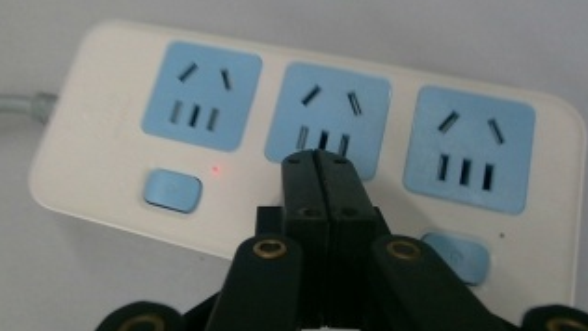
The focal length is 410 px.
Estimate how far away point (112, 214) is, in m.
0.126
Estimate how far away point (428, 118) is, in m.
0.120
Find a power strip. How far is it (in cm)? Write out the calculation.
Position in the image: (190, 106)
Edges: (58, 103), (579, 219)
Size in pixels = sqrt((579 - 58)^2 + (219 - 103)^2) = 534 px
Actual size ≈ 16.3 cm
Distance = focal length * actual size / size in pixels = 410 * 16.3 / 534 = 12.5 cm
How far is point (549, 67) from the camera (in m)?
0.149
